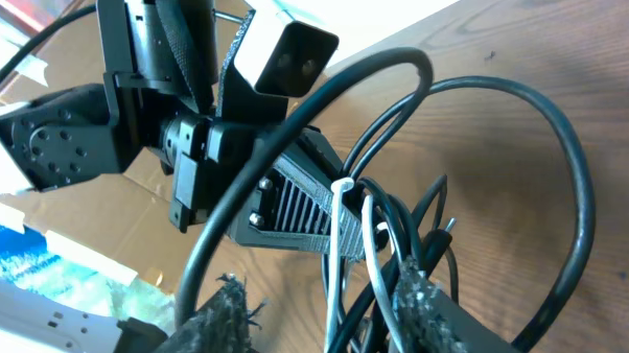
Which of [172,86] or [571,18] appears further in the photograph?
[571,18]

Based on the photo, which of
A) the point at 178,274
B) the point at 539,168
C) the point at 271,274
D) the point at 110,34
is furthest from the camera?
the point at 178,274

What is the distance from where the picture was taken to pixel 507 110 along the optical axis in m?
0.362

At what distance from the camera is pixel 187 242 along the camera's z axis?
3.109ft

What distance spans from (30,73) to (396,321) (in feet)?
3.291

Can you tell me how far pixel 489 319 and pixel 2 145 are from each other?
13.98 inches

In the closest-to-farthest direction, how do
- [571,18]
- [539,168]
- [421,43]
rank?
1. [539,168]
2. [571,18]
3. [421,43]

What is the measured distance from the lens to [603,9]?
1.120 feet

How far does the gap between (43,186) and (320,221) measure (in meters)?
0.199

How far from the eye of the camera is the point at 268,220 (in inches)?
7.09

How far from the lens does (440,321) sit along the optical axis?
0.068m

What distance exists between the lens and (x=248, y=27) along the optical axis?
169 millimetres

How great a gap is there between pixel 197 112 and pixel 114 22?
7.1 centimetres

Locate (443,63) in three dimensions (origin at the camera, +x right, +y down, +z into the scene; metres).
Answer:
(0.199, -0.175, 0.523)

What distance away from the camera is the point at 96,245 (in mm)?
849

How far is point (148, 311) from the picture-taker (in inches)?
35.98

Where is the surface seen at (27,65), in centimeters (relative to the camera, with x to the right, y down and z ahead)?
(-66.0, -25.6, 76.8)

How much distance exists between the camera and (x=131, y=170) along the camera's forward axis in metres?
0.874

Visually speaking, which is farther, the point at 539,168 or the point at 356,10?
the point at 356,10

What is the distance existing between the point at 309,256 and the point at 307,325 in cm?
10.6

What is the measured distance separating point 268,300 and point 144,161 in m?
0.583

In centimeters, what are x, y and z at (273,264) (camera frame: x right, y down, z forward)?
(-6.9, 14.7, 56.2)

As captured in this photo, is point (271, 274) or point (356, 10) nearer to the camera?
point (271, 274)
